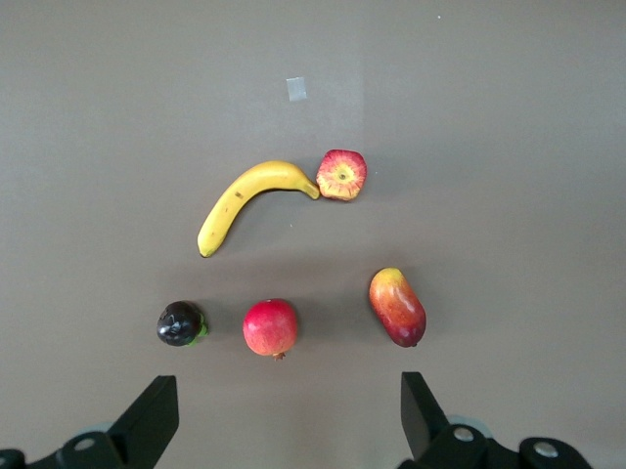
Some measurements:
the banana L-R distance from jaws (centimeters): left by 5.0
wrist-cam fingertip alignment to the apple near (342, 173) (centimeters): right by 4.4; up by 11.7
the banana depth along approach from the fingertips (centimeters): 34.8
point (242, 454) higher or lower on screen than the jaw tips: lower
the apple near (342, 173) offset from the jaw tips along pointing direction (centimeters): 32.9
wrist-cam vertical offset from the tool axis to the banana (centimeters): up by 11.6
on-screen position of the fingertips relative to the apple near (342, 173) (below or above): below
